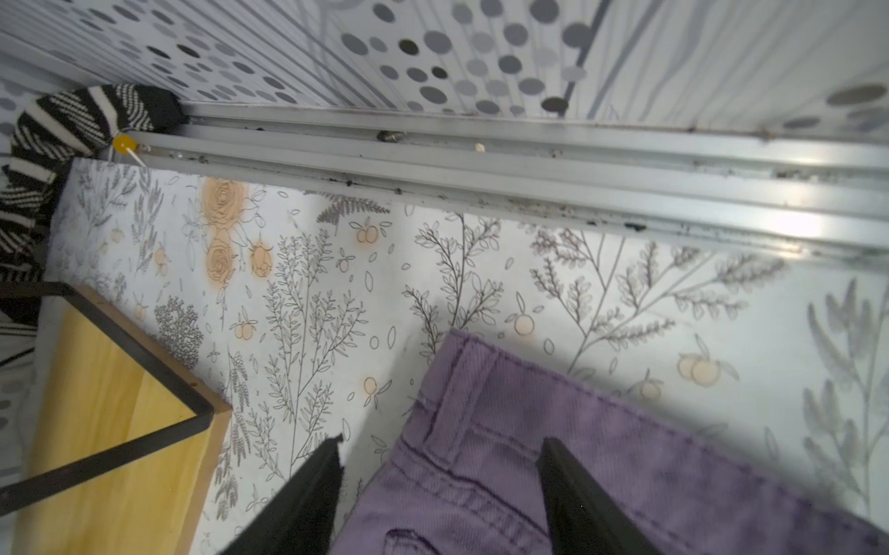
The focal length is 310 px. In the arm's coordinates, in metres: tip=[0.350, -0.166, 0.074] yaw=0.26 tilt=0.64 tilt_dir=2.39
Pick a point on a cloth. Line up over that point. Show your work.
Cloth: at (446, 517)
Going straight down, the gripper lands at: (478, 409)
Offset right in the image: about -0.015 m
Offset up in the image: about -0.044 m
Image right, in the arm's axes = (cos(yaw), sin(yaw)) = (cos(0.26), sin(0.26)) = (0.966, 0.257)
Image up, in the arm's axes = (-sin(yaw), cos(yaw)) = (-0.257, 0.966)
Move = offset right * image right + offset up * image up = -0.015 * (0.966, 0.257) + (-0.044) * (-0.257, 0.966) = (-0.003, -0.046) m
Goal = tip + move = (0.350, -0.166) + (-0.003, -0.046) = (0.347, -0.212) m
Distance to move = sqrt((-0.003)^2 + (-0.046)^2) = 0.046 m
Lined up already (within 0.02 m)? 0.046 >= 0.02, so no
